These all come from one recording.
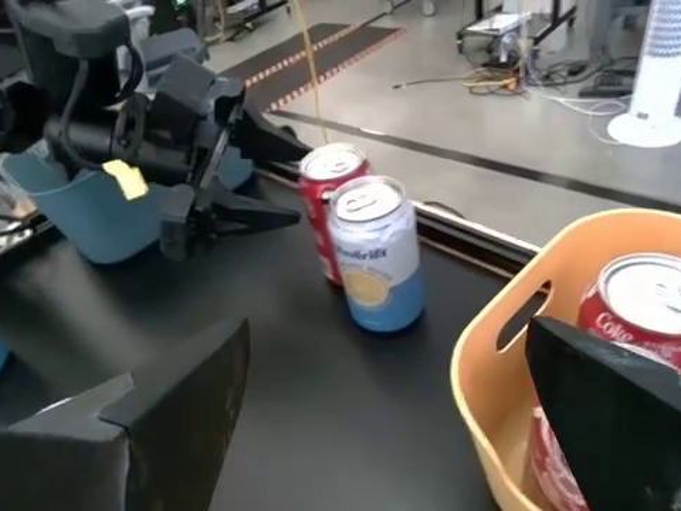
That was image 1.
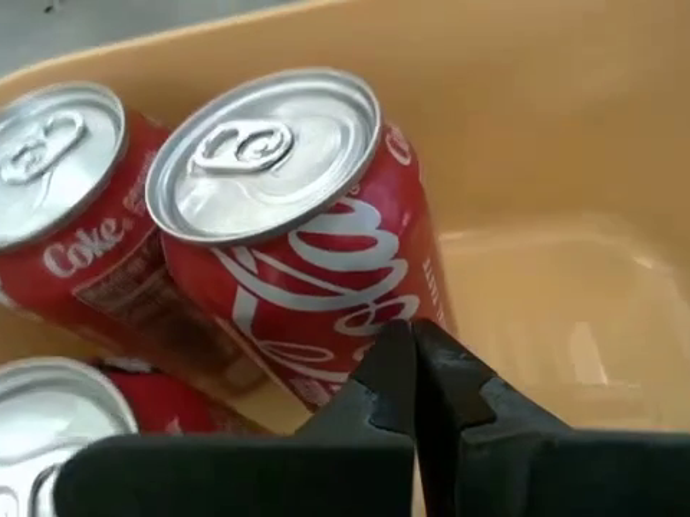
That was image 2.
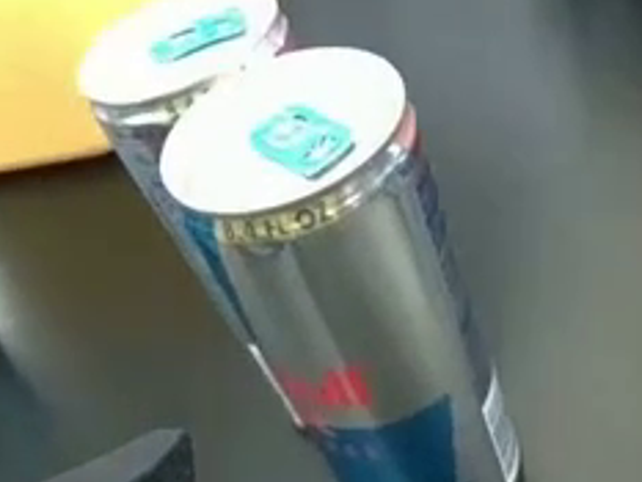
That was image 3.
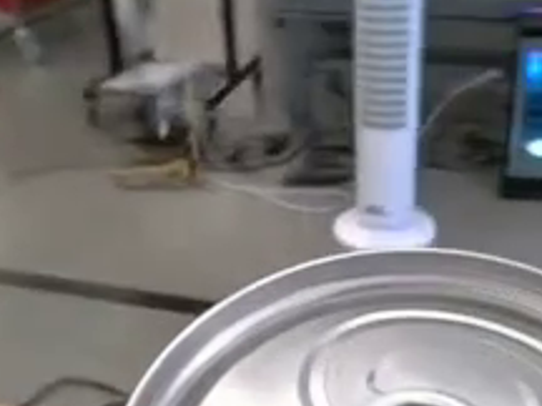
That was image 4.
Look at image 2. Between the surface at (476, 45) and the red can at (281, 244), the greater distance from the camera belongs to the surface at (476, 45).
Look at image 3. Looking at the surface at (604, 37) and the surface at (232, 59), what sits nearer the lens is the surface at (232, 59).
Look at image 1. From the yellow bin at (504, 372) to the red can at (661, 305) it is 9 centimetres.
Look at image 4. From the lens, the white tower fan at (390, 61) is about 215 centimetres away.
